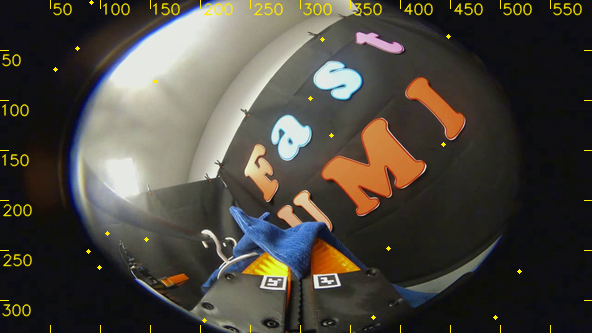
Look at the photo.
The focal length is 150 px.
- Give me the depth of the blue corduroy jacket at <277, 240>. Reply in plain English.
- The blue corduroy jacket at <277, 240> sits 12cm from the camera.
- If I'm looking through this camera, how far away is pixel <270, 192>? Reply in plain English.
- Relative to the camera, pixel <270, 192> sits at a depth of 85cm.
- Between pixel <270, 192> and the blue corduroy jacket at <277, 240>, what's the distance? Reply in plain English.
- The Euclidean distance from pixel <270, 192> to the blue corduroy jacket at <277, 240> measures 75cm.
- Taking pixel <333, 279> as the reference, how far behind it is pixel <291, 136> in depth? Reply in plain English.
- Relative to the camera, pixel <291, 136> is deeper than pixel <333, 279> by 69cm.
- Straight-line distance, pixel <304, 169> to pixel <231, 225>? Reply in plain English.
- A straight line from pixel <304, 169> to pixel <231, 225> would be 80cm long.
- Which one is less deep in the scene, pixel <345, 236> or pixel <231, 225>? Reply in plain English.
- Out of pixel <345, 236> and pixel <231, 225>, closest to the camera is pixel <345, 236>.
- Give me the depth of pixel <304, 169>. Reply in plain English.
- The camera depth at pixel <304, 169> is 71cm.
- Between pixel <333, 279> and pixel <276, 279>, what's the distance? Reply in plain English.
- Measured point to point, pixel <333, 279> and pixel <276, 279> are 3cm apart.
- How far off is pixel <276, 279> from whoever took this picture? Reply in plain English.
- The camera depth at pixel <276, 279> is 6cm.
